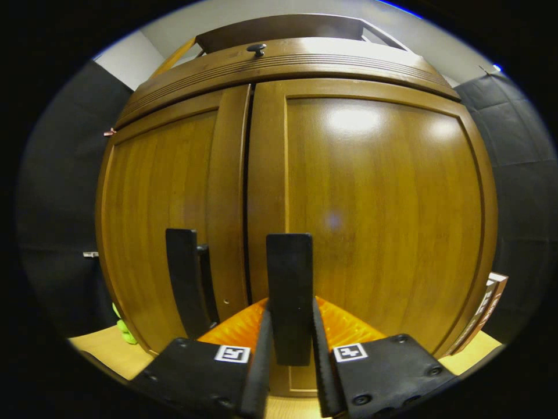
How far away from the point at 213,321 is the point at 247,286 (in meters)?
0.05

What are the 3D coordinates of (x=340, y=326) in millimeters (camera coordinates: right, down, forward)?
(33, 74, 80)

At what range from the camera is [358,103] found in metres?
0.14

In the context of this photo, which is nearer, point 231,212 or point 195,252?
point 195,252

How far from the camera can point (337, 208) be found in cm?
14.1

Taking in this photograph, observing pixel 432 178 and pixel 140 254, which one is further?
pixel 140 254

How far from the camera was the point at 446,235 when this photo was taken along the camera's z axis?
0.12m

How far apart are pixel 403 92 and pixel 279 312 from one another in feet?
0.85

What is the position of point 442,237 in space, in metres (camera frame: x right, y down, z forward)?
(0.149, 0.028, 0.119)

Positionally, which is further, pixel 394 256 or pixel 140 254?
pixel 140 254

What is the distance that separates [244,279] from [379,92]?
247 mm

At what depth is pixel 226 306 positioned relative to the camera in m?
0.15

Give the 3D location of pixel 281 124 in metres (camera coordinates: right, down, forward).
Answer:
(0.001, -0.086, 0.152)

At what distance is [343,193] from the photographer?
14.1cm

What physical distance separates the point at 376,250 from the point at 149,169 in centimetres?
25.5

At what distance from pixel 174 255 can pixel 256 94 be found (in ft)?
0.61

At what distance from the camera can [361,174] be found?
0.14m

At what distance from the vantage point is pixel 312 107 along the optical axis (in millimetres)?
149

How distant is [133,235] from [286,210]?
194 millimetres

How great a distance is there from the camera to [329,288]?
0.14m

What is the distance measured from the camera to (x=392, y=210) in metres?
0.13
